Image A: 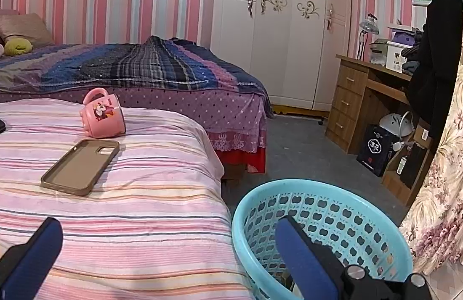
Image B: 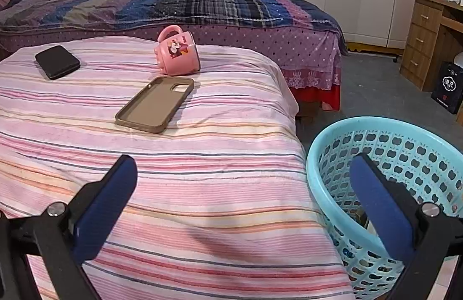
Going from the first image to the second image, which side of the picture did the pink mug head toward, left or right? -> right
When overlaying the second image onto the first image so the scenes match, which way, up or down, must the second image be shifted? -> down
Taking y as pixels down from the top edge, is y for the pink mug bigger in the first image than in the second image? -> yes
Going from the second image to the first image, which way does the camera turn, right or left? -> right
